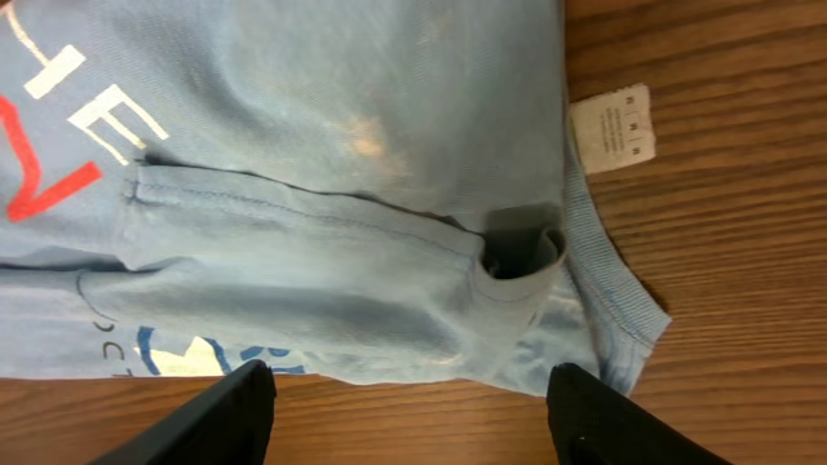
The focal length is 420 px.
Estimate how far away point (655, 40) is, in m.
0.120
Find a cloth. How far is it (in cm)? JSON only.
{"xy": [293, 193], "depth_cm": 15.4}
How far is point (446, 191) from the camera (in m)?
0.141
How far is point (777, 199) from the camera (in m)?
0.138
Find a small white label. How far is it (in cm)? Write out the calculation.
Location: (610, 116)
Opposite edges: (606, 93), (624, 166)
Apparent size = √((624 − 606)² + (166 − 93)²) = 75 px
Physical size ≈ 2.6 cm
Distance = focal length × physical size ÷ apparent size = 420 × 2.6 ÷ 75 = 14.6 cm
